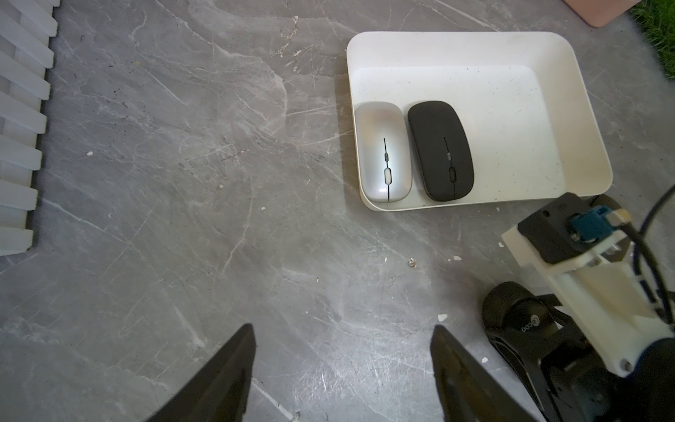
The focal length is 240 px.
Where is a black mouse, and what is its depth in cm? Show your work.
Location: (439, 136)
Edges: (431, 101), (454, 199)
Size in pixels = √((454 - 431)² + (199 - 101)²) = 101 px
Physical size ≈ 10.9 cm
Depth = focal length · physical size / size in pixels = 240 · 10.9 / 101 = 25.9 cm
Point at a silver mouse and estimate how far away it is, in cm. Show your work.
Location: (383, 141)
Edges: (379, 101), (388, 201)
Size in pixels = √((388 - 379)² + (201 - 101)²) = 100 px
Physical size ≈ 10.7 cm
Depth = focal length · physical size / size in pixels = 240 · 10.7 / 100 = 25.7 cm
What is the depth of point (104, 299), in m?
0.221
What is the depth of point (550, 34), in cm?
27.9
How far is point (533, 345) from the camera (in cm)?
17.7
